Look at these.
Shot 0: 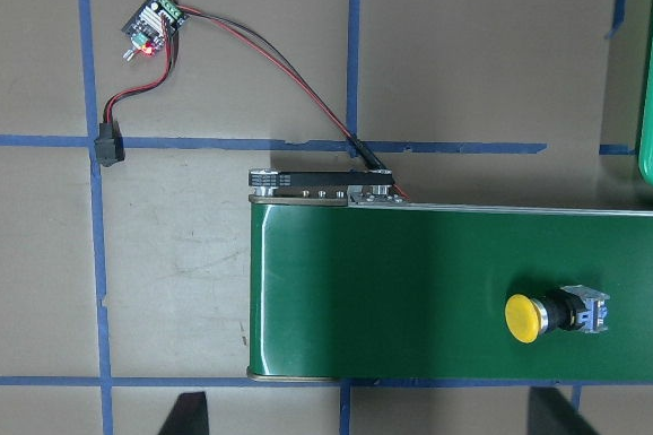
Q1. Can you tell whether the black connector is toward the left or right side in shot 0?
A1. left

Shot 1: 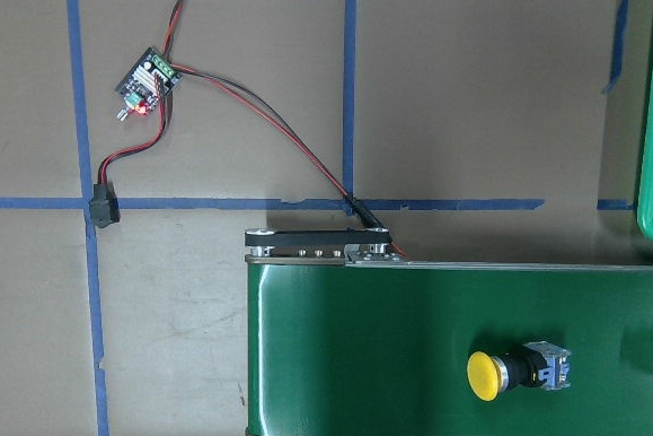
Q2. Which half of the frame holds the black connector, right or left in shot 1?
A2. left

